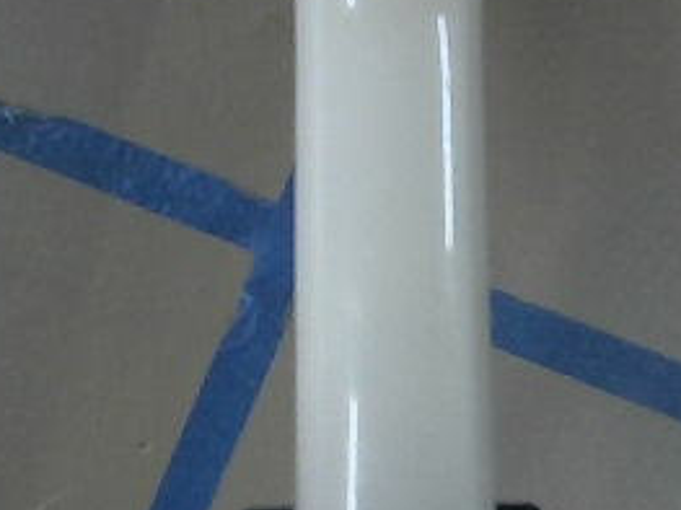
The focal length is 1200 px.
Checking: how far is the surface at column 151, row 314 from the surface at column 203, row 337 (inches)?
0.4 in

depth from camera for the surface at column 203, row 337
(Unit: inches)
8.3 in

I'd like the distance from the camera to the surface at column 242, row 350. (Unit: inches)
8.3 in

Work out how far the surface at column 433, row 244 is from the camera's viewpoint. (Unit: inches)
5.7 in

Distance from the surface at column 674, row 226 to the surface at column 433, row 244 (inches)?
3.1 in

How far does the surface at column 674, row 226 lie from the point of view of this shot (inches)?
8.2 in

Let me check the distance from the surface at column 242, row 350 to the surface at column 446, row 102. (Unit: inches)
3.2 in

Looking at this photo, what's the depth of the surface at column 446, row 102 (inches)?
5.6 in

